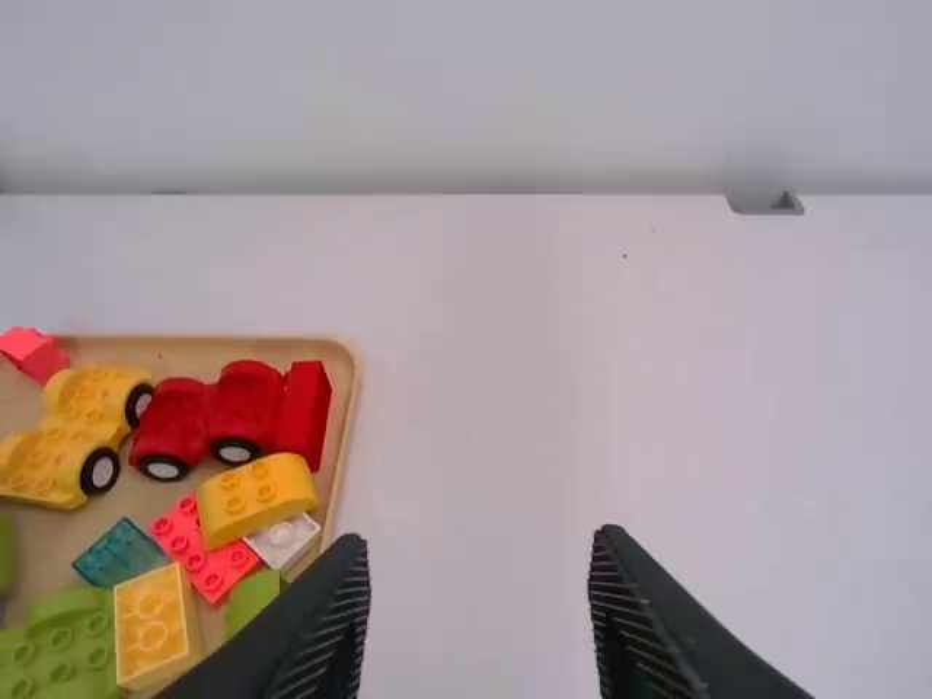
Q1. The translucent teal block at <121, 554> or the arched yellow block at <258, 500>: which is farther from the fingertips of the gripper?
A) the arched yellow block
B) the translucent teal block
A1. B

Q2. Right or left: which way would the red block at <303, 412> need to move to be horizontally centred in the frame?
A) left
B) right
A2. B

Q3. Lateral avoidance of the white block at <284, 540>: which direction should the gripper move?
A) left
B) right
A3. B

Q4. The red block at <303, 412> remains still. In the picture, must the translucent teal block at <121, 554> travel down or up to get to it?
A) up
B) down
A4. A

